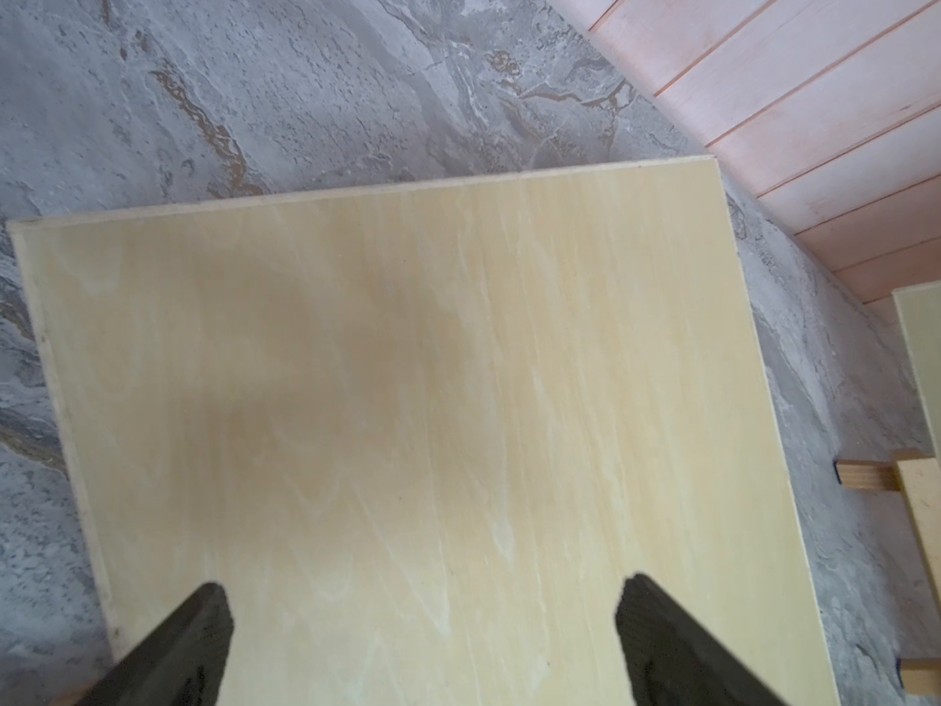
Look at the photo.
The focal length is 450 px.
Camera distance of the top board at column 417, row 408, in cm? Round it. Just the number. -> 16
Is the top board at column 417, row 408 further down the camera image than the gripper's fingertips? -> no
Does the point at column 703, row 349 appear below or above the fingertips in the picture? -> above
